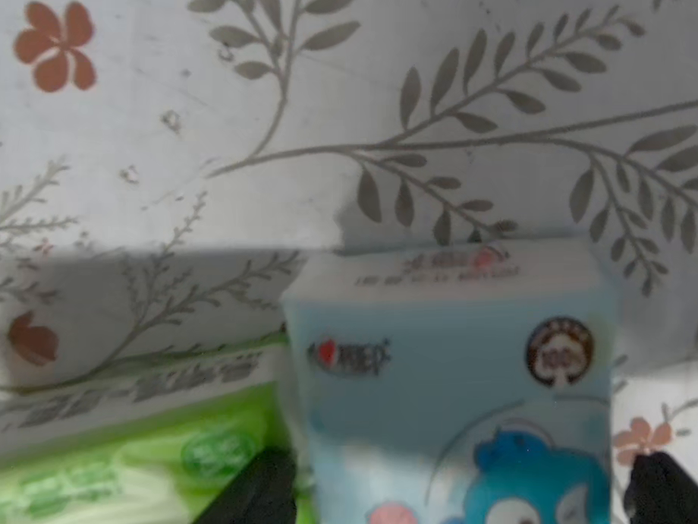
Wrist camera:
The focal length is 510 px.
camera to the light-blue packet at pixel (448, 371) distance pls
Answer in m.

About 0.079 meters.

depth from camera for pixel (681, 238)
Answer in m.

It's 0.094 meters away.

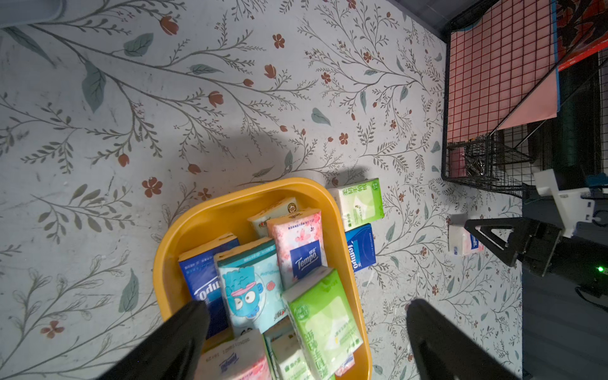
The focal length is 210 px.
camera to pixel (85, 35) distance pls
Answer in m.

About 0.178 meters.

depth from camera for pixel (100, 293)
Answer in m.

It's 0.179 meters away.

